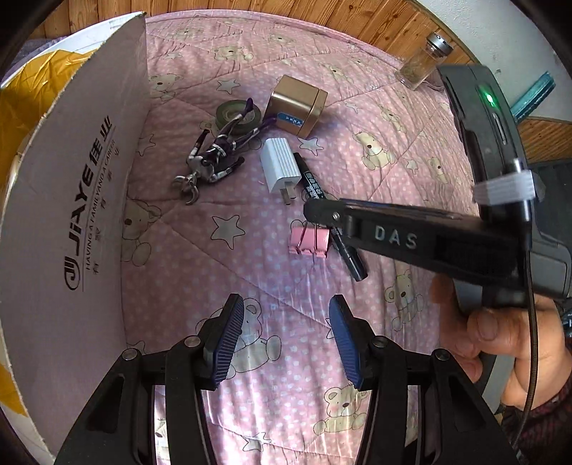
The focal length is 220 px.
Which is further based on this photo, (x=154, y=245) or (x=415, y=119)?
(x=415, y=119)

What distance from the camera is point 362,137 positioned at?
0.819 feet

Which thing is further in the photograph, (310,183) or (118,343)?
(310,183)

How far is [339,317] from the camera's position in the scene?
9.8cm

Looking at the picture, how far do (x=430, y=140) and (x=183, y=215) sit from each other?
43.5 cm

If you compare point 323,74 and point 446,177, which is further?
point 446,177

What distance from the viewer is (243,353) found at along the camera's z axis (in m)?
0.152

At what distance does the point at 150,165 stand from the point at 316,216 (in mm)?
154

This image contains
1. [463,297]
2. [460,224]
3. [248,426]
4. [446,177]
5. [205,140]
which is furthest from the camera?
[446,177]

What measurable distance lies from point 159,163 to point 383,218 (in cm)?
18.6

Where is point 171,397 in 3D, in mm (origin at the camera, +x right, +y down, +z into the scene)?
(-35, 47, 48)

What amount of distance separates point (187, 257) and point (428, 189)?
0.324 m

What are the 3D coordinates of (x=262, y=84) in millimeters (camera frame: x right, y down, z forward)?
(-30, -200, 227)

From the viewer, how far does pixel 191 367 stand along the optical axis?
0.064 m

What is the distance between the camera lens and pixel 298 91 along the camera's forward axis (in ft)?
0.590

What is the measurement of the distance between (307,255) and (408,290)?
127 mm

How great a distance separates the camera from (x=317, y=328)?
17.5 centimetres

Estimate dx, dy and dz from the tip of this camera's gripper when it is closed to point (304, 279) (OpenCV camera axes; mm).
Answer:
(15, -4, 51)

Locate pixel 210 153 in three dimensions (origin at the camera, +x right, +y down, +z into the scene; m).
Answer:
(-0.064, -0.075, 0.167)

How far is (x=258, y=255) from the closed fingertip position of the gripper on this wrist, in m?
0.055

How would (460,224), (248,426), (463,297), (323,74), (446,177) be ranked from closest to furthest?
(460,224) → (463,297) → (248,426) → (323,74) → (446,177)

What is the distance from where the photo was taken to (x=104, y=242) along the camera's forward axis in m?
0.109

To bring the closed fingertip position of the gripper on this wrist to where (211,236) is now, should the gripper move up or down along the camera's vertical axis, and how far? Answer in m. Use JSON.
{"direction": "up", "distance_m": 0.040}

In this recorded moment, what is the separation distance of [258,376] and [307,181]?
6.77 inches

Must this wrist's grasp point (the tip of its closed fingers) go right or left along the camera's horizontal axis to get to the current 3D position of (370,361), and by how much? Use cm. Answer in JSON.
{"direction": "right", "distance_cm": 3.2}

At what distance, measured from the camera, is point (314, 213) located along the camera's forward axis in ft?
0.535

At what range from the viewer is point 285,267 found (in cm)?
17.9
